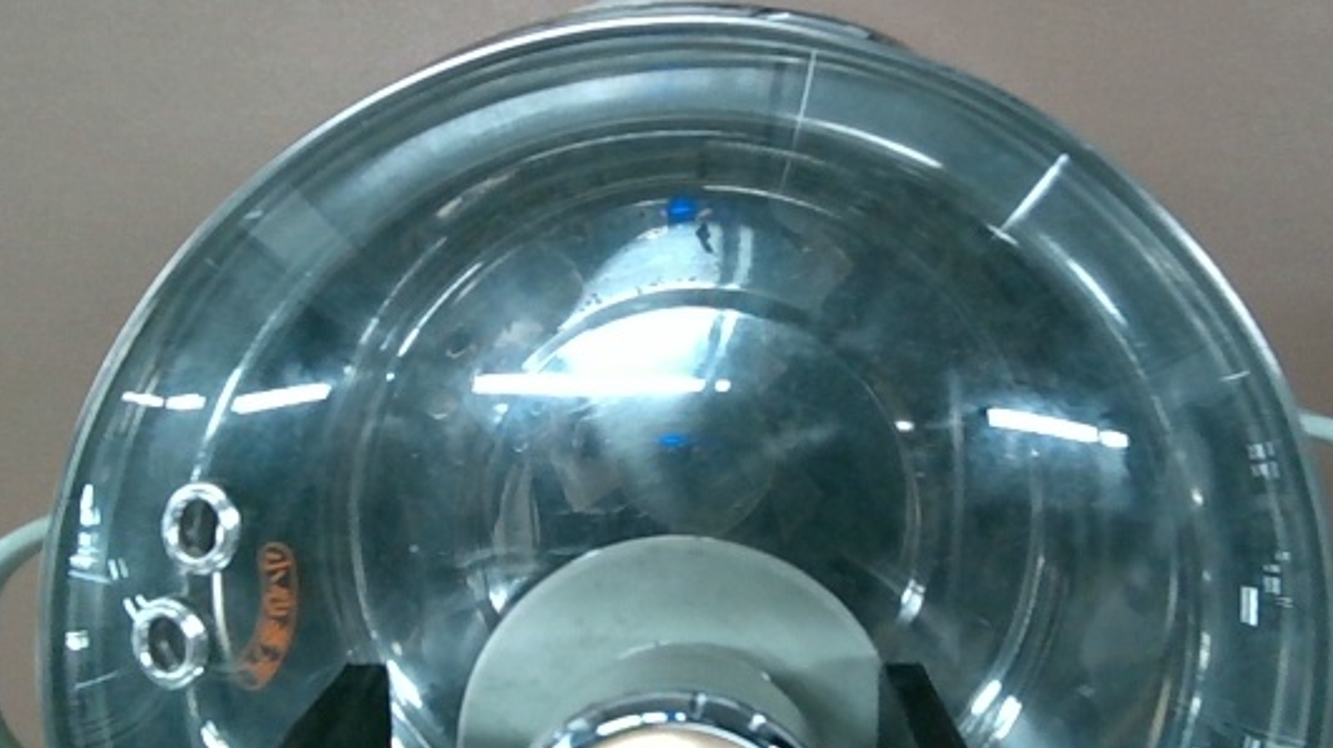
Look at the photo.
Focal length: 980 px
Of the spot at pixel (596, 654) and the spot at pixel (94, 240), the spot at pixel (94, 240) is lower.
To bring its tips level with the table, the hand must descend 0.149 metres.
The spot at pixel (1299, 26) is 0.000 metres above the table.
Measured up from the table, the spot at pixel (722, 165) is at 0.130 metres.
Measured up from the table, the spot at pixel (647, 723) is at 0.188 metres.
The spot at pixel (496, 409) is 0.125 metres above the table.
